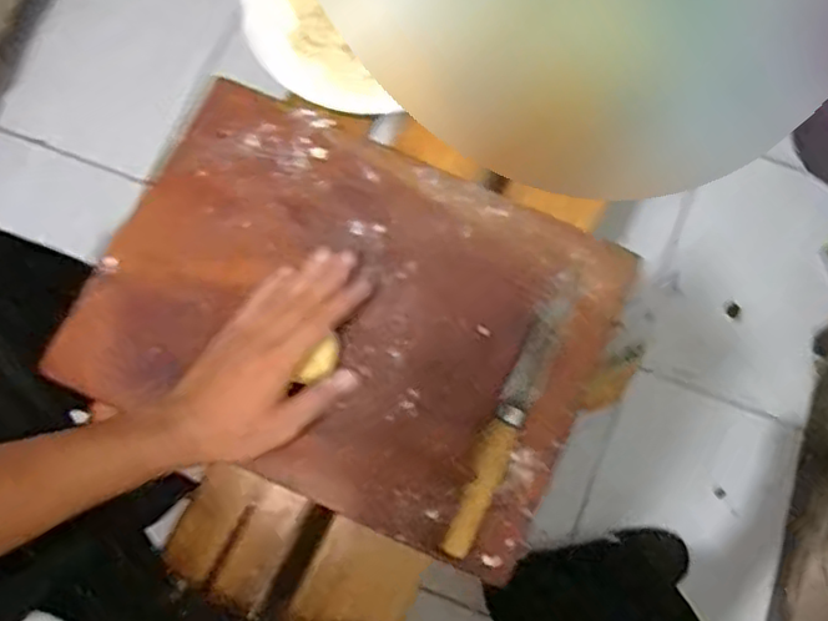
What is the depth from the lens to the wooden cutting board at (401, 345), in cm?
61.0
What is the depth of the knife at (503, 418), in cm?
58.0
